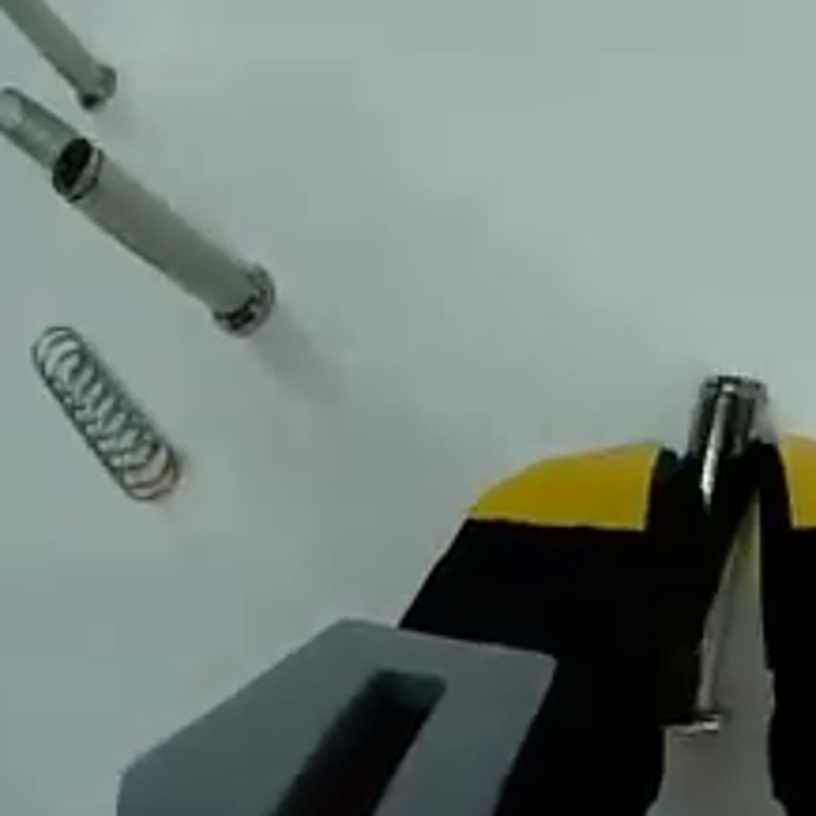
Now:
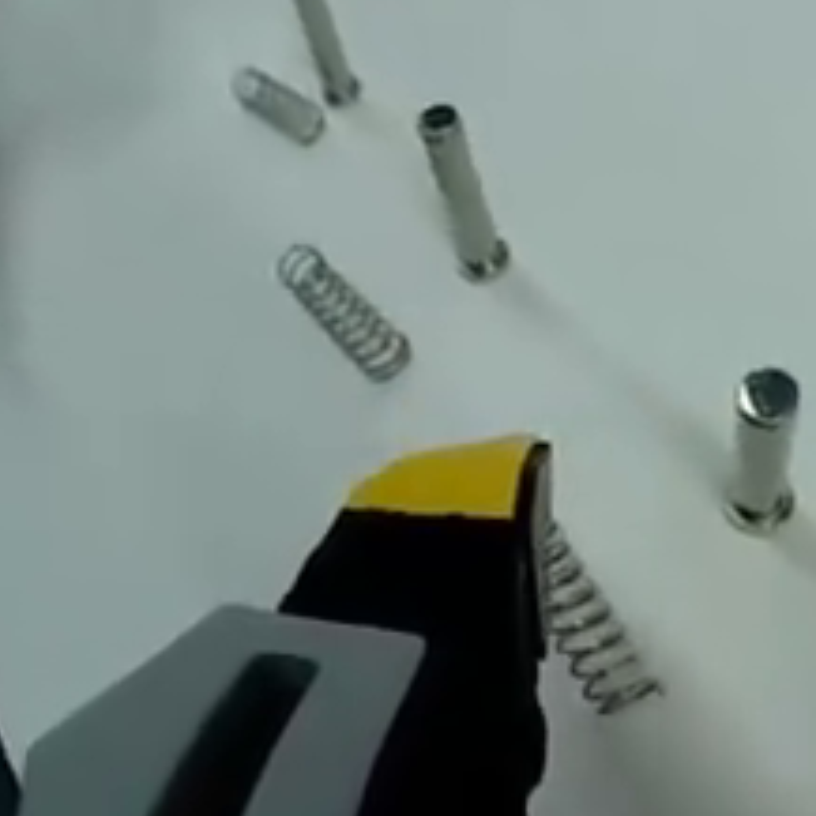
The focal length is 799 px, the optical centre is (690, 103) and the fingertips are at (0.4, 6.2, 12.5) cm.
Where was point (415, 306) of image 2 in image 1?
[178, 386]
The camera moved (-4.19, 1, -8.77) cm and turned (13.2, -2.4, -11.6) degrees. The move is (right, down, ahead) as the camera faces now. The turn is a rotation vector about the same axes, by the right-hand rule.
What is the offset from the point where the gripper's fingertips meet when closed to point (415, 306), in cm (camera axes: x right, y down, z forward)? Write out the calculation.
In image 1: (178, 386)
Lens distortion: too large to triangulate
Depth ≈ 22.1 cm
Right of the camera ≈ -8.1 cm
Down from the camera ≈ 6.0 cm
From the fingertips = (right, down, depth) - fingertips = (-8.1, 6.0, 22.1) - (0.4, 6.2, 12.5) = (-8.5, -0.2, 9.6) cm
If I closed now, would that point be between the fingertips? no
